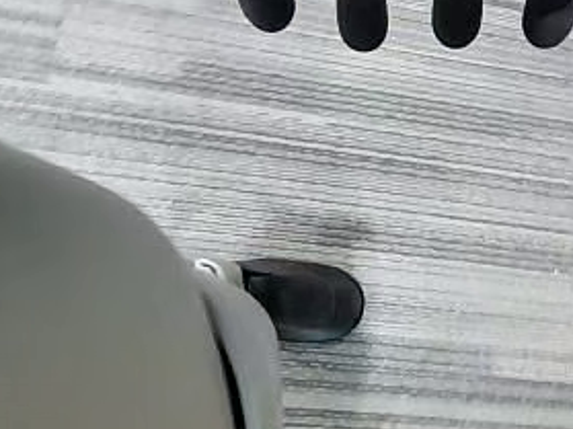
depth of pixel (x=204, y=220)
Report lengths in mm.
537 millimeters.
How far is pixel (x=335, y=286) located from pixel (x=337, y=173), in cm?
9.9 centimeters.
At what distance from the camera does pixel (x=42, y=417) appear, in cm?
11.4 centimeters.
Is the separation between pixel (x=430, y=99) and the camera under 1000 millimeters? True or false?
True.
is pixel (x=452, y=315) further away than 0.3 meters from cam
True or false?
True.
